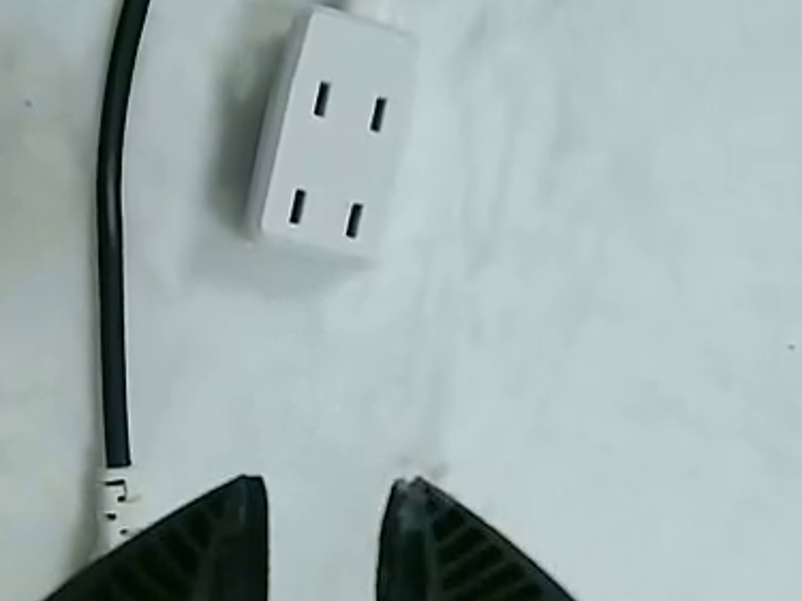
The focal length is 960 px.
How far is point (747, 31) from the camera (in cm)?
22.3
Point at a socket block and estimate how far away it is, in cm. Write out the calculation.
Pixel: (326, 131)
Endpoints: (310, 247), (355, 18)
Size in pixels = √((355 − 310)² + (247 − 18)²) = 233 px
Real size ≈ 4.6 cm
Distance from the camera = focal length × real size / size in pixels = 960 × 4.6 / 233 = 19.0 cm
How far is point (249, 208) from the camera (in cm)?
20.3
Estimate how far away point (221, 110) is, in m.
0.209
